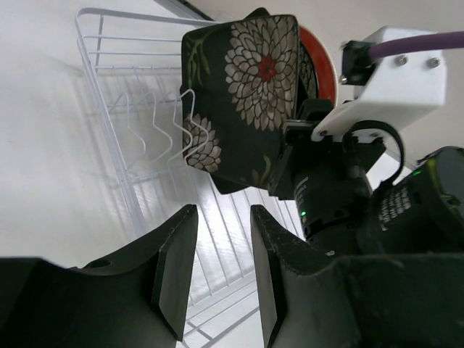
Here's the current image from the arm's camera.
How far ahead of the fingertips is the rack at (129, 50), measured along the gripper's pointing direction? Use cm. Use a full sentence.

Along the gripper's pointing direction, the rack at (129, 50) lies ahead of the fingertips by 36.7 centimetres.

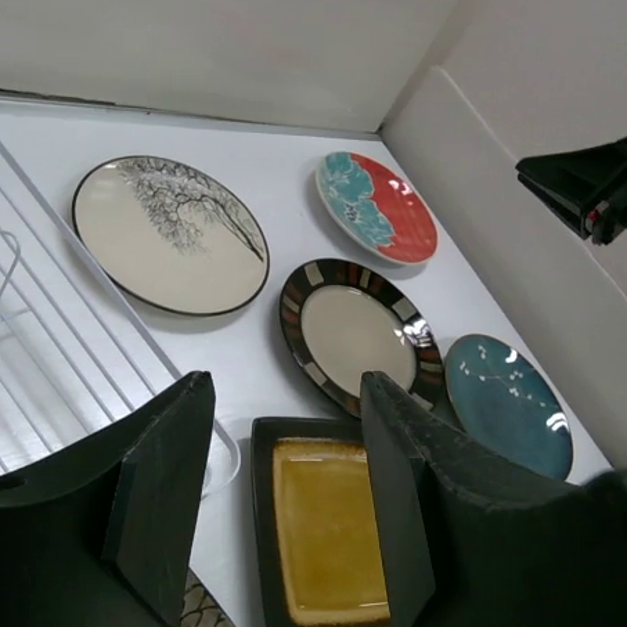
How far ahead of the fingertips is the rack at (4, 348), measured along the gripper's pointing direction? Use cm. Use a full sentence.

Along the gripper's pointing direction, the rack at (4, 348) lies ahead of the fingertips by 17.1 centimetres.

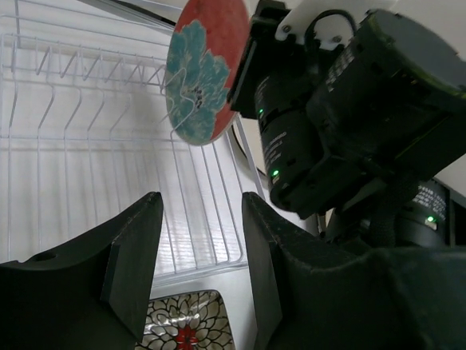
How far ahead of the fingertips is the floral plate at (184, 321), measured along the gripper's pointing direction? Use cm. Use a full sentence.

Along the gripper's pointing direction, the floral plate at (184, 321) lies ahead of the fingertips by 0.5 centimetres.

